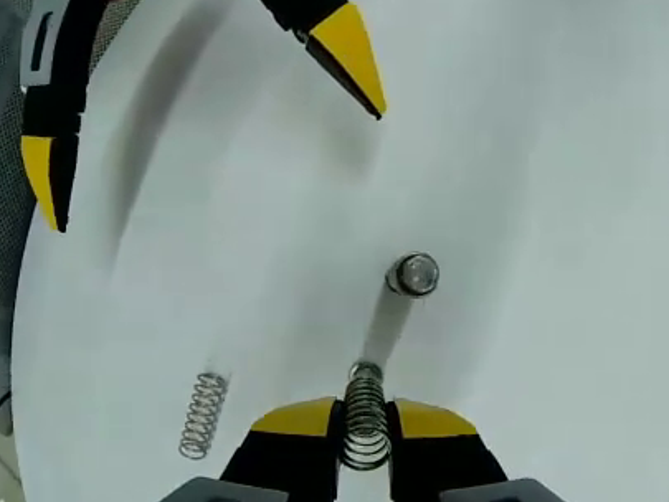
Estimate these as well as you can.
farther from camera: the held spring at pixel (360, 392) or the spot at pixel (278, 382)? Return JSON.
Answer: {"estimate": "spot at pixel (278, 382)"}
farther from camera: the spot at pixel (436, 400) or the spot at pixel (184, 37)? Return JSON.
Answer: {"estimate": "spot at pixel (184, 37)"}
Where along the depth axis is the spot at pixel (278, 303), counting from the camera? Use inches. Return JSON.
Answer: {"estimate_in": 6.7}
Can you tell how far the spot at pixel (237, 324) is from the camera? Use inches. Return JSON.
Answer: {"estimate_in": 6.7}
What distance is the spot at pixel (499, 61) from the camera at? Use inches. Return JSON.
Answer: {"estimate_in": 6.8}
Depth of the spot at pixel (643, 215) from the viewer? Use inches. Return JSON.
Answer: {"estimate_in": 6.1}
